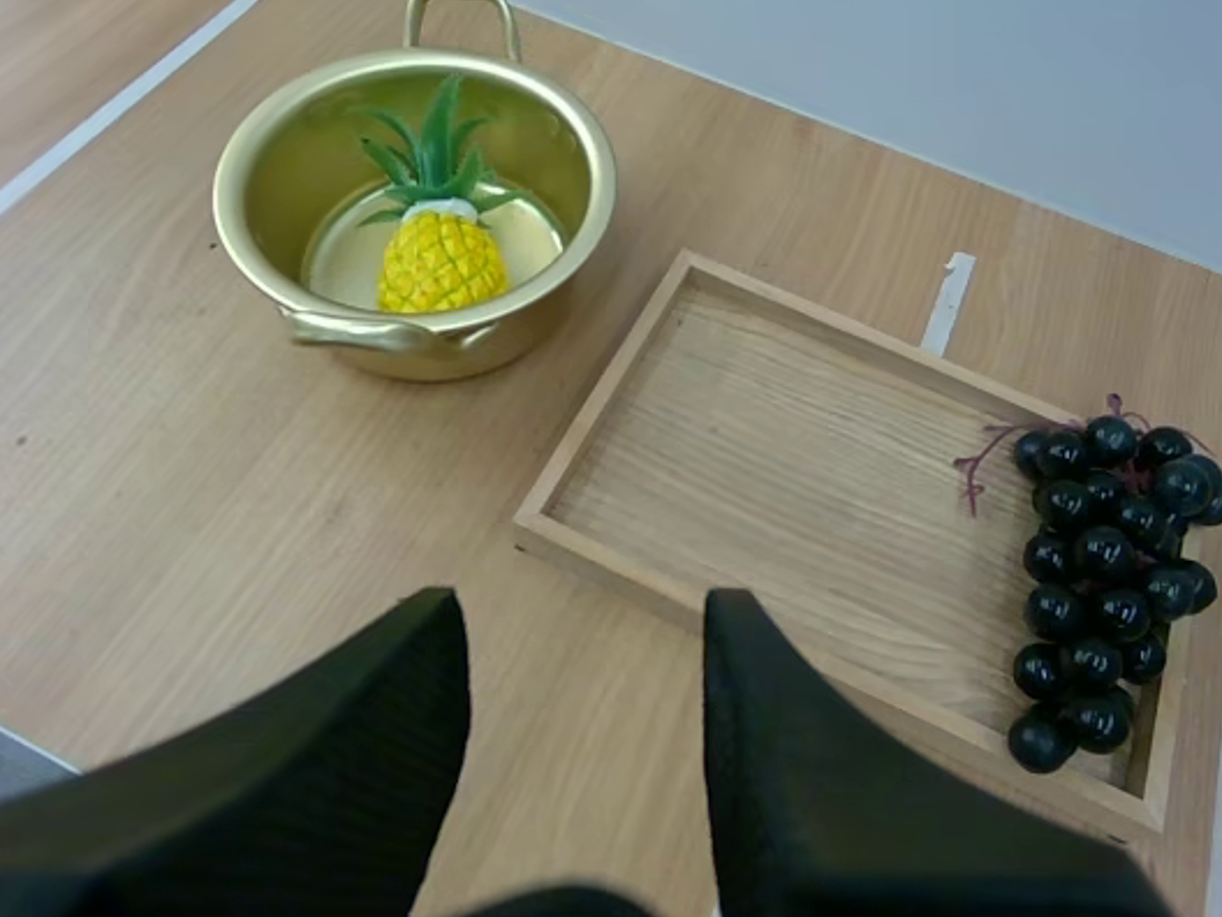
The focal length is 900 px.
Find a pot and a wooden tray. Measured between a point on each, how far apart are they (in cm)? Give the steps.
Pot: at (297, 179), depth ≈ 41.0 cm
Wooden tray: at (764, 445), depth ≈ 39.9 cm
Offset across the image ≈ 24.6 cm
Depth offset = 41.0 − 39.9 = 1.1 cm
Total distance = √(offset across the image² + depth offset²) = √(24.6² + 1.1²) = 24.6 cm
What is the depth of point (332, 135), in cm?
41.8
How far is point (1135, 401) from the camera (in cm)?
44.0
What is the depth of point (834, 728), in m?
0.077
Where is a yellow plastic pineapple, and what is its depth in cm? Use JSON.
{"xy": [440, 260], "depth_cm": 37.8}
